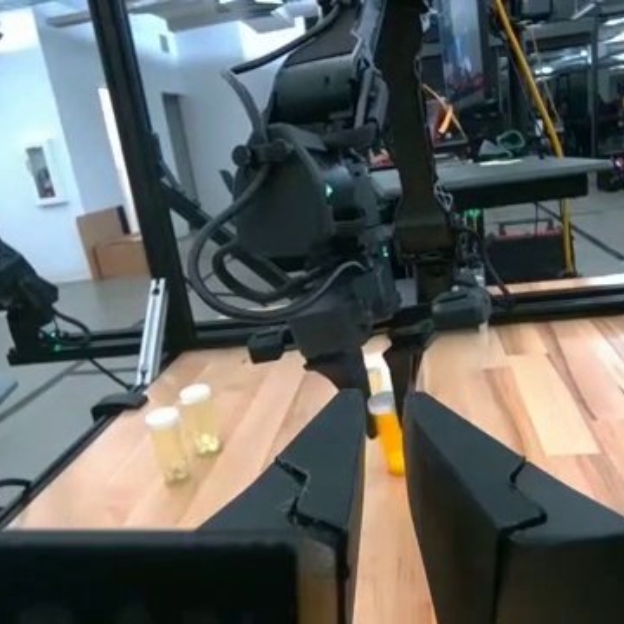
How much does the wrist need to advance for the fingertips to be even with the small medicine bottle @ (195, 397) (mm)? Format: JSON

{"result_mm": 350}

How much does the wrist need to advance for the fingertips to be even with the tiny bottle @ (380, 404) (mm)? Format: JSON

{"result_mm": 287}

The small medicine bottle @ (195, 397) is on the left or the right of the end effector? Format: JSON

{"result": "left"}

